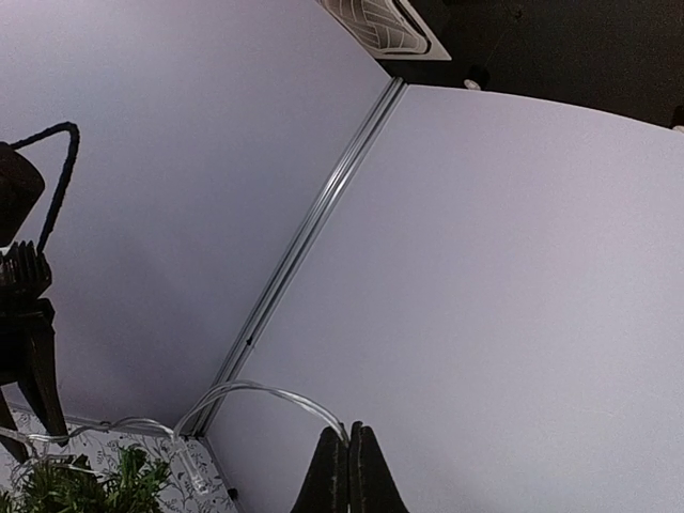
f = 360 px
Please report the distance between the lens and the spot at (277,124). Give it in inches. Around 25.2 inches.
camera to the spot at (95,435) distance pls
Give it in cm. About 53.7 centimetres from the camera.
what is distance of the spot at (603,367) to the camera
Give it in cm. I'd say 33.7 centimetres.
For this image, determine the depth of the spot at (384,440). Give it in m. Around 0.492 metres.
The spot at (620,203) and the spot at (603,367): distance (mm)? Somewhere around 208 millimetres.
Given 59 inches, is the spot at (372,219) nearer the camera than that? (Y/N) Y
